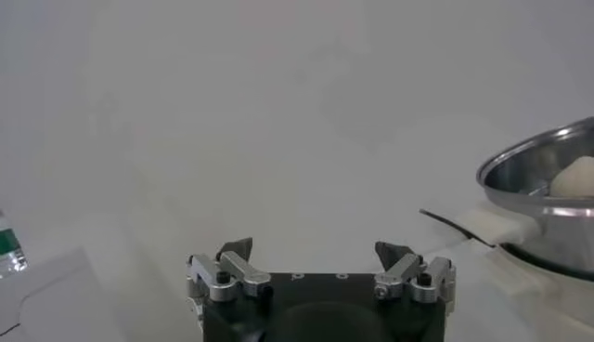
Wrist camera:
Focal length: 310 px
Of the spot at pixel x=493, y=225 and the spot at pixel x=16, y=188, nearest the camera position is the spot at pixel x=493, y=225.
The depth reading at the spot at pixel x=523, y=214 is 289 mm.
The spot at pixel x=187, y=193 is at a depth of 703 mm.
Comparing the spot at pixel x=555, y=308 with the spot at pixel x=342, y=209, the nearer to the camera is the spot at pixel x=555, y=308.
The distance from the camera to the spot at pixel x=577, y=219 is 248 mm.
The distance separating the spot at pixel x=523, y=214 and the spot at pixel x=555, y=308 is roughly 103 mm.
